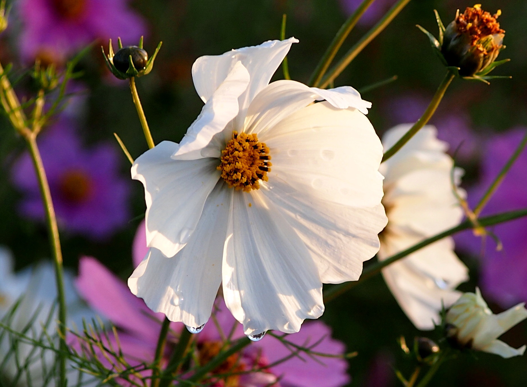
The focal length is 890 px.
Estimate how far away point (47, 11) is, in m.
0.47
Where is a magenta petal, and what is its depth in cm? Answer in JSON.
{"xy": [115, 299], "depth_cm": 28.8}
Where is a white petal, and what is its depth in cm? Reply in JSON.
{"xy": [267, 269], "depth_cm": 22.0}
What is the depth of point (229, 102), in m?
0.20
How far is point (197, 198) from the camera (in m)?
0.22
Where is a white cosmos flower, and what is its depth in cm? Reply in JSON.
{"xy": [271, 204], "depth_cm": 22.7}
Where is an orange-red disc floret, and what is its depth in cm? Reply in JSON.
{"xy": [245, 162], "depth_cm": 22.0}
